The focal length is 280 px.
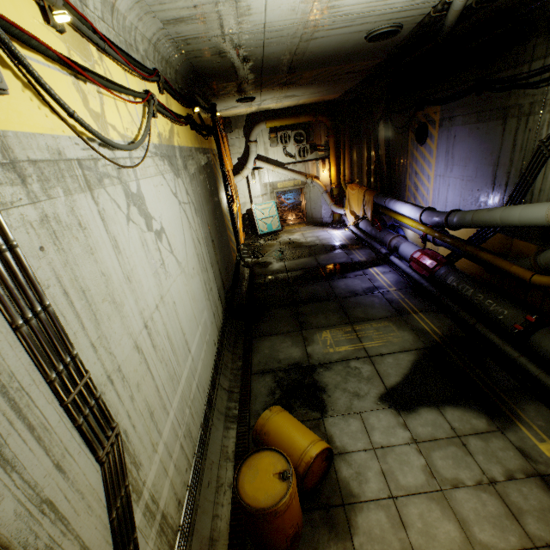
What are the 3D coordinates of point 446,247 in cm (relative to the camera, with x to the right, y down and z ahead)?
(573, -93, 920)

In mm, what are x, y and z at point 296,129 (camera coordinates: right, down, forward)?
(1284, -8881, 16766)

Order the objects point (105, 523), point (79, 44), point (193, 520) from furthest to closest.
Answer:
point (193, 520) → point (79, 44) → point (105, 523)

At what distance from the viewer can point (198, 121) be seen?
8523 mm

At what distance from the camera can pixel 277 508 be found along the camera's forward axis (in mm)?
3256

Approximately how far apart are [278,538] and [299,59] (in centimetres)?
1017

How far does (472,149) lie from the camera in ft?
27.6

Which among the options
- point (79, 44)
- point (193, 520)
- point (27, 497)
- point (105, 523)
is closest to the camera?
point (27, 497)

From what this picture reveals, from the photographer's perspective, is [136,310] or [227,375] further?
[227,375]

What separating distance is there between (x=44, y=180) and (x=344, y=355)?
670cm

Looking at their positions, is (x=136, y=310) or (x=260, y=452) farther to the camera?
(x=260, y=452)

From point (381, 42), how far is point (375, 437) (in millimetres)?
9379

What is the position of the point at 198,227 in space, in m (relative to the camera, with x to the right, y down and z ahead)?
(-1.82, -1.14, 6.59)

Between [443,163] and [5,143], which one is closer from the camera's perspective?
[5,143]

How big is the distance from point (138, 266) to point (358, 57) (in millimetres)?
9047

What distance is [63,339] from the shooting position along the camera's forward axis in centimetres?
205

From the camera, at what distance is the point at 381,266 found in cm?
1146

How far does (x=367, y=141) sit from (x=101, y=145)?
623 inches

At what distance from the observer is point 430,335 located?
7285 mm

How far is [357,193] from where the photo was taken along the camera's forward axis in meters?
15.5

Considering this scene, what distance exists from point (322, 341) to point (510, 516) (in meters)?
4.57

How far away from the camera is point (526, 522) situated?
371 cm

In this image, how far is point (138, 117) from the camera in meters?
4.07
